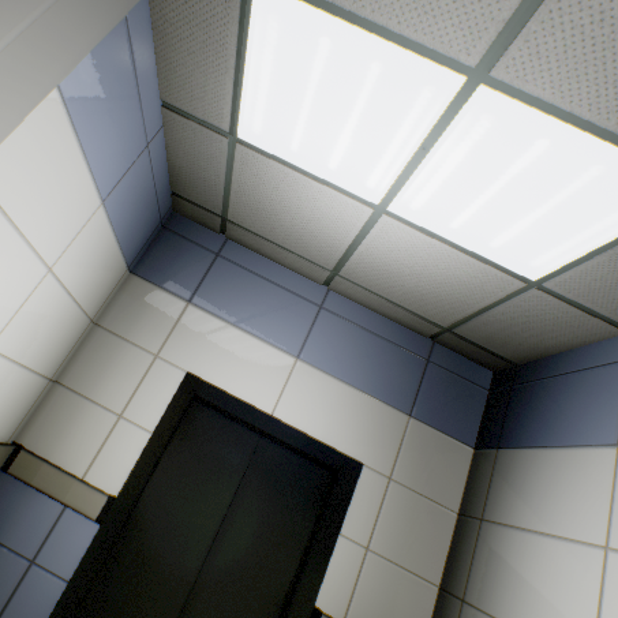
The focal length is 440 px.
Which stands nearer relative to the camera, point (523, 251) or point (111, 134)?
point (111, 134)

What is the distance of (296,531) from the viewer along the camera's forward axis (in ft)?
10.9

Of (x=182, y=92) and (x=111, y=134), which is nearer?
(x=111, y=134)

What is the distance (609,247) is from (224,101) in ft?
6.87

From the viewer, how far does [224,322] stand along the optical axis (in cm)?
353

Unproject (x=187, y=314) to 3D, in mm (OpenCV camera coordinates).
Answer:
(-1000, 36, 3481)

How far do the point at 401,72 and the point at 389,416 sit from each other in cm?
259

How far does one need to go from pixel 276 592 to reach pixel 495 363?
7.87 ft

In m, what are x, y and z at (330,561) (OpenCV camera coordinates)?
(0.13, 1.73, 3.21)

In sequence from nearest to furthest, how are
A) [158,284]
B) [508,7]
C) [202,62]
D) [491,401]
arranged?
[508,7], [202,62], [158,284], [491,401]

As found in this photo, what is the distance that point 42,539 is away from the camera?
2810 mm

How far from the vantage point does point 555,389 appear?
10.3ft

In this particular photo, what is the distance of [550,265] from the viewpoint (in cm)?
251

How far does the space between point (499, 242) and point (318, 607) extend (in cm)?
261

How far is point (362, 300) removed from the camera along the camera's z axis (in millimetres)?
3782

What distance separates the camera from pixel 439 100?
6.10 ft

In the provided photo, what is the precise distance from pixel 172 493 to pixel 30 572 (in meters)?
0.96

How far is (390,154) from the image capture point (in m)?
2.22

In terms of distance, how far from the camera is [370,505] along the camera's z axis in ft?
11.1

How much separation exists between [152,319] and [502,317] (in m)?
2.58

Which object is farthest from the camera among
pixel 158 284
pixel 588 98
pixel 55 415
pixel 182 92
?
pixel 158 284

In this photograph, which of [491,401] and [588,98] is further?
[491,401]

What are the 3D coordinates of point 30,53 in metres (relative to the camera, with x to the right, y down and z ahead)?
(-0.98, -0.90, 1.38)
